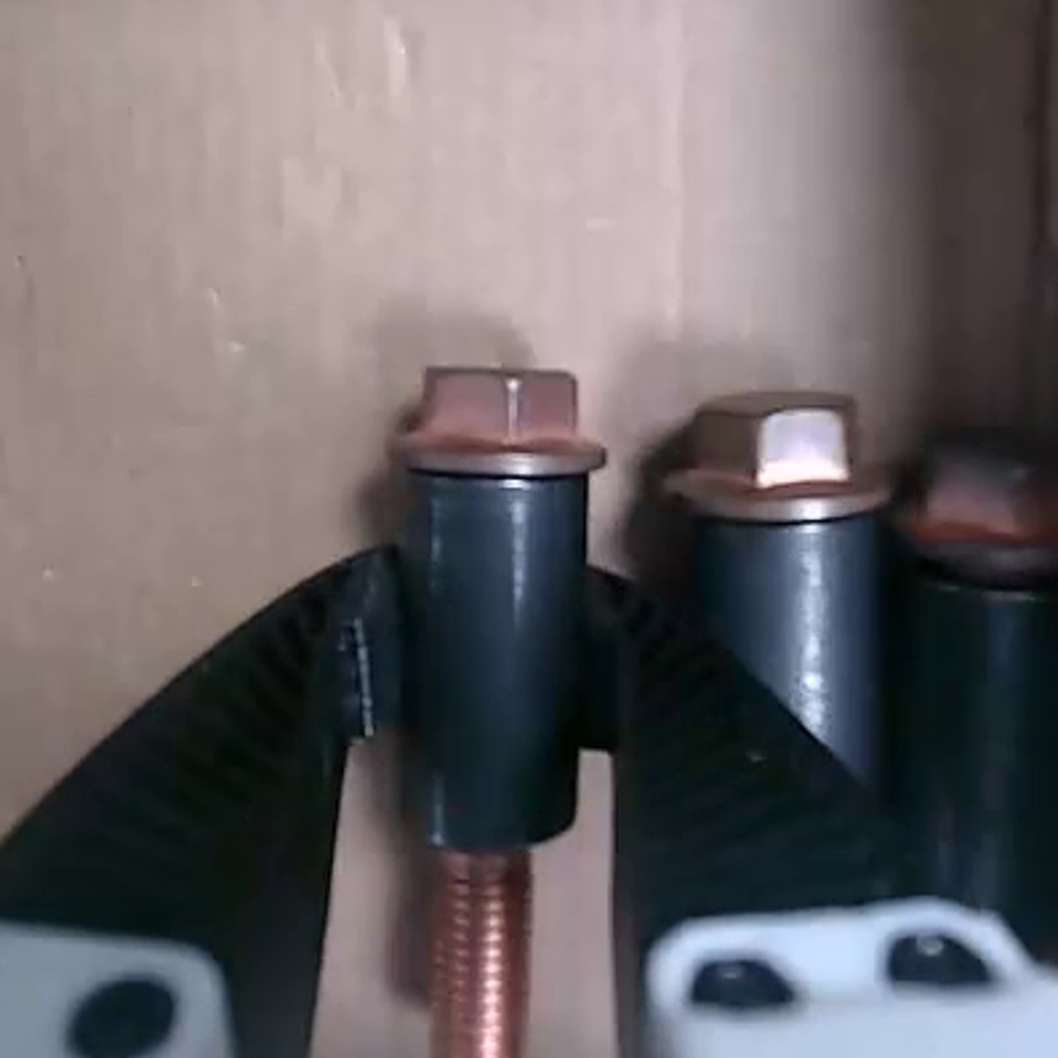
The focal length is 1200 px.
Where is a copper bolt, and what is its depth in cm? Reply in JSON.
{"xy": [478, 931], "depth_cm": 12.6}
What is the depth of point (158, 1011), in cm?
7.2
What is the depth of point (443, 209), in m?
0.127
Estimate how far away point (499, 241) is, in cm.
12.7
